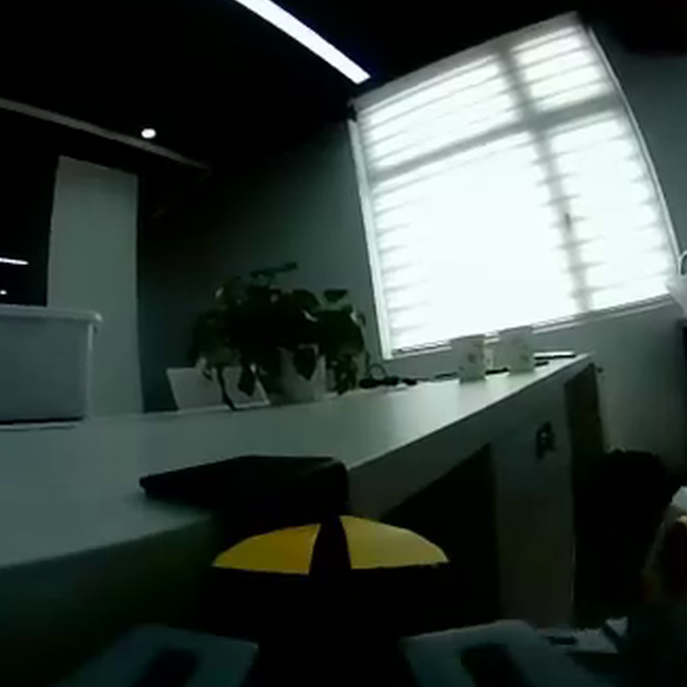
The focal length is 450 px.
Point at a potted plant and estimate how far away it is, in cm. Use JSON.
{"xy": [290, 339], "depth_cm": 99.0}
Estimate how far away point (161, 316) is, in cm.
425.7
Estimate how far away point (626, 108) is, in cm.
185.7
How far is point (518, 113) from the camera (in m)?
2.281
